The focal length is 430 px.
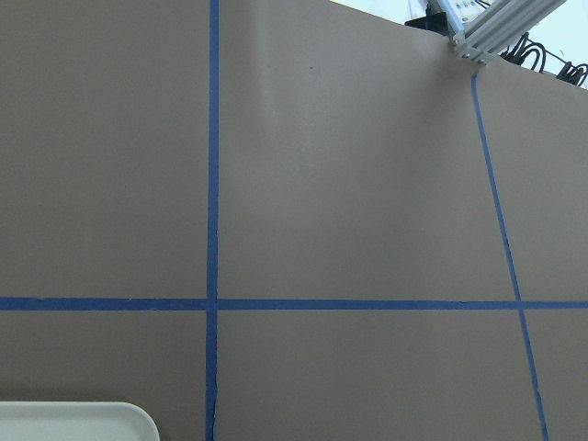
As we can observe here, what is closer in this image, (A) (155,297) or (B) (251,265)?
(A) (155,297)

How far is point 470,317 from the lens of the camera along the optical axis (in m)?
0.51

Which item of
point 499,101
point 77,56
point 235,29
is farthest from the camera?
point 499,101

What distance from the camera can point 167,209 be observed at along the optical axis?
0.39m

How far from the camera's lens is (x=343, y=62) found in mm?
540

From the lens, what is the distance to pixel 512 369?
50.9 cm

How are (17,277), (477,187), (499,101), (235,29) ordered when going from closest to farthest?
(17,277) < (235,29) < (477,187) < (499,101)

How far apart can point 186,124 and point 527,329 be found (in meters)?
0.48

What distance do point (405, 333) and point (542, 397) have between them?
21.2 cm

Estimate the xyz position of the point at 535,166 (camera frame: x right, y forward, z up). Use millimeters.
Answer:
(366, 650, 86)

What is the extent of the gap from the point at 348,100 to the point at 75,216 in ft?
1.10

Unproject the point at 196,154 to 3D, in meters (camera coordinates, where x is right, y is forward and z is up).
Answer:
(-0.096, 0.417, 0.066)

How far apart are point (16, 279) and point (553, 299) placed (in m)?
0.62

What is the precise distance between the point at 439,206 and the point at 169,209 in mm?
331

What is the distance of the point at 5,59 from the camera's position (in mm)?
367

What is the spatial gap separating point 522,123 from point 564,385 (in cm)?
38.5

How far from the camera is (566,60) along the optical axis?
100.4 cm

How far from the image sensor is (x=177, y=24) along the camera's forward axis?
1.484 ft

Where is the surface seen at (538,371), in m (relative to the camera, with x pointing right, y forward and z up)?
(0.302, 0.526, -0.184)

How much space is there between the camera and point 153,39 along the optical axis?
0.43m

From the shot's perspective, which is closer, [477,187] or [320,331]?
[320,331]

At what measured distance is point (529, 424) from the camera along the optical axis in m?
0.50

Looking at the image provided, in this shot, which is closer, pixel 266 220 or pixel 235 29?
pixel 266 220
